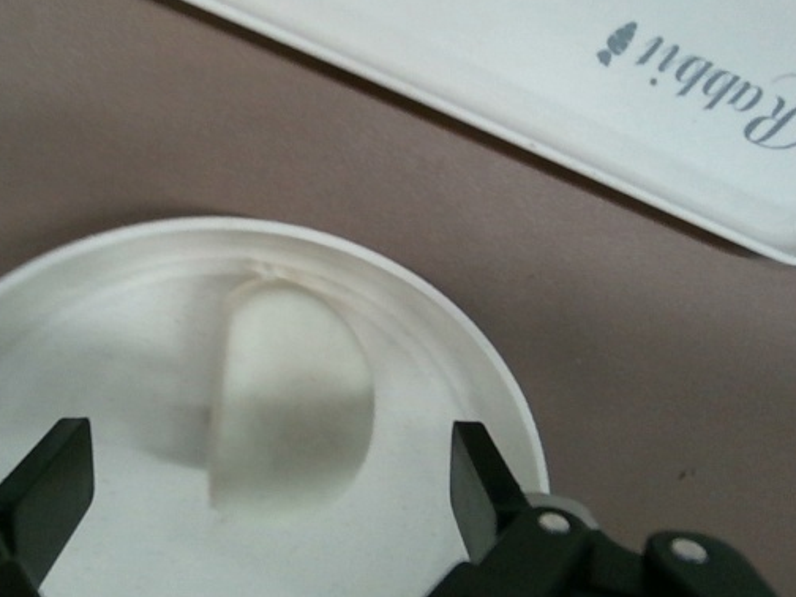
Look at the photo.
1. Is the pale bun narrower than a width of 0.03 m?
[1] No
[2] Yes
1
2. To be centred horizontally in the shot, must the plate at (38, 364) move to the right or to the left?
[1] left
[2] right
2
3. State whether the pale bun lies to the right or left of the plate at (38, 364) as seen in the image.
[1] left
[2] right
2
